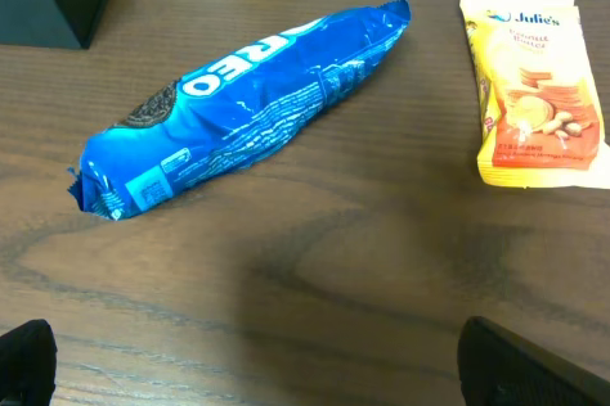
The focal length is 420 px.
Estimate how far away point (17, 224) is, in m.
0.216
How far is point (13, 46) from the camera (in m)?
0.262
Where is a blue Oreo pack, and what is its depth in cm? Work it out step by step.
Location: (227, 114)
Opposite edges: (69, 190), (402, 33)
Apparent span = √((402 − 69)² + (190 − 33)²) = 368 px
Real span ≈ 17.2 cm
Depth = focal length × real span / apparent span = 420 × 17.2 / 368 = 19.6 cm
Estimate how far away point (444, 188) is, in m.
0.211
